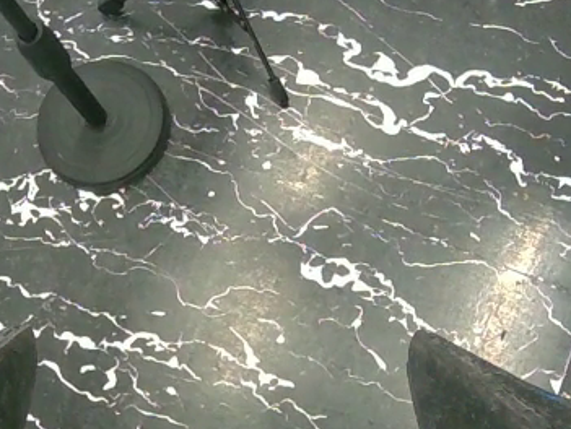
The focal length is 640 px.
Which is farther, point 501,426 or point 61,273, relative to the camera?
point 61,273

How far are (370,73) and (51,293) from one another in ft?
1.010

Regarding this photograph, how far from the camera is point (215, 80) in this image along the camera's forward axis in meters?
0.530

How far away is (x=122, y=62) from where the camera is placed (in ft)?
1.755

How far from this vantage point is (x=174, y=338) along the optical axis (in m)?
0.476

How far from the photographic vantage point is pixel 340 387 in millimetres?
463

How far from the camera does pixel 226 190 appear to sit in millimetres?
505

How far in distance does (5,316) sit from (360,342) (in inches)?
10.93

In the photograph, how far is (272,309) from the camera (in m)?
0.479

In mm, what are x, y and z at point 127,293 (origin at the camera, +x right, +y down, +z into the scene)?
(-123, 62, 486)

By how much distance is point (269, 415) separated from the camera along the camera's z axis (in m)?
0.459

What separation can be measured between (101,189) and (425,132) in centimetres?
25.9

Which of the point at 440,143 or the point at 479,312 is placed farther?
the point at 440,143

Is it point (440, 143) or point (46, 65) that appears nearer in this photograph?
point (46, 65)

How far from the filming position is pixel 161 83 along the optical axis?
0.531 m

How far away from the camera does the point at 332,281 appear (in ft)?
1.587

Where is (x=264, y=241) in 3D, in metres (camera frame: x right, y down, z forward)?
(-0.017, 0.021, 0.494)

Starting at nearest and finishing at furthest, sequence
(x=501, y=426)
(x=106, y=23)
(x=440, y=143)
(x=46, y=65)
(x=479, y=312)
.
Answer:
(x=501, y=426), (x=46, y=65), (x=479, y=312), (x=440, y=143), (x=106, y=23)

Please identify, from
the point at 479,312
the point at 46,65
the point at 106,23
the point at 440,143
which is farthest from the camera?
the point at 106,23

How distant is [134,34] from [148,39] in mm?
14

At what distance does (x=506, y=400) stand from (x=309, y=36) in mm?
470

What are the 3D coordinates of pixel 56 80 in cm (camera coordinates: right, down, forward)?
(-15.1, -8.8, 41.6)

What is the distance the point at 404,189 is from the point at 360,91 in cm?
8.7
